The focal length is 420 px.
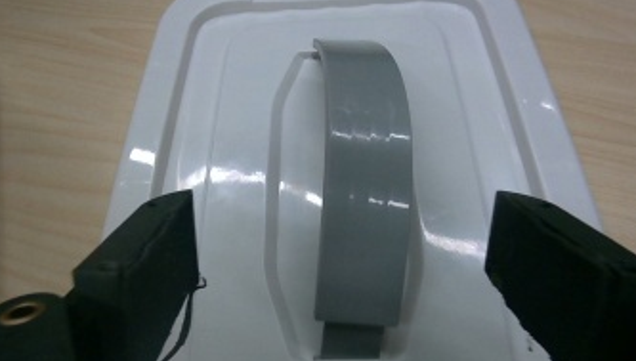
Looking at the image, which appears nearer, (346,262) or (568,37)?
(346,262)

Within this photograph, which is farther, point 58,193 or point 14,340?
point 58,193

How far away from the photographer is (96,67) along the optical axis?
0.20 m

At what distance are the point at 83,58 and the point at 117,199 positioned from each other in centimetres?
9.3

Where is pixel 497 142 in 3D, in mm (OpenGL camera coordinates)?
(72, 15, -169)

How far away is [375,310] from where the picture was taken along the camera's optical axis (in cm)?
11.5

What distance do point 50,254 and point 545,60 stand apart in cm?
22.4

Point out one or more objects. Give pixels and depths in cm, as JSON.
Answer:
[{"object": "white lid", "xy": [214, 149], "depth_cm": 17.5}]

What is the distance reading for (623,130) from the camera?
6.63 inches

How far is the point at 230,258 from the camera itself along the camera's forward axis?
0.15 m

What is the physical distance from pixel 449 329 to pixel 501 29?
0.458 feet

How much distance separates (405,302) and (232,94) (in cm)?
11.7

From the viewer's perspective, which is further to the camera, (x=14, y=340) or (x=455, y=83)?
(x=455, y=83)

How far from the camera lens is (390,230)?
112 mm

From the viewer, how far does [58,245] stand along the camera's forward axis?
6.22 inches

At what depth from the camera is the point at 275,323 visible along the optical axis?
14.0 centimetres

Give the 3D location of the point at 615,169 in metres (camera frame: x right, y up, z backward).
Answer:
(0.113, 0.004, -0.161)

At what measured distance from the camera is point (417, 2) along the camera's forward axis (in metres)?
0.21
